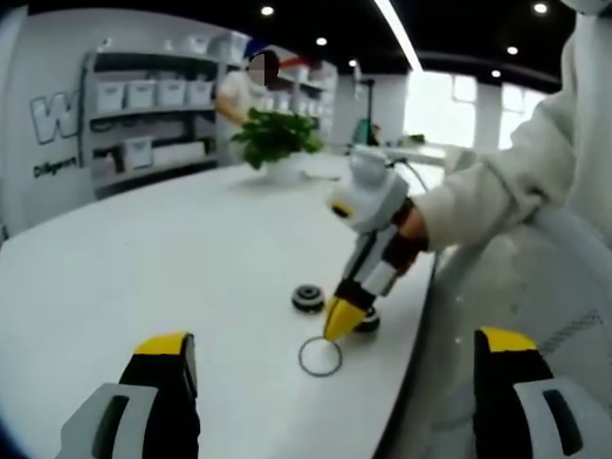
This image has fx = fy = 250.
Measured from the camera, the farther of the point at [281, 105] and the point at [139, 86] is the point at [281, 105].
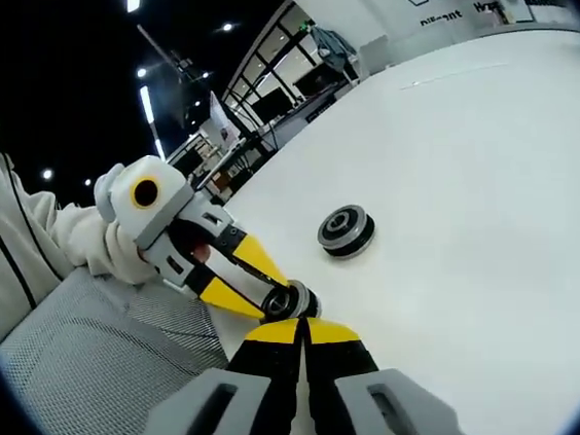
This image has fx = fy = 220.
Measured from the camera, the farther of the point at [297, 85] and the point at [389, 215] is the point at [297, 85].
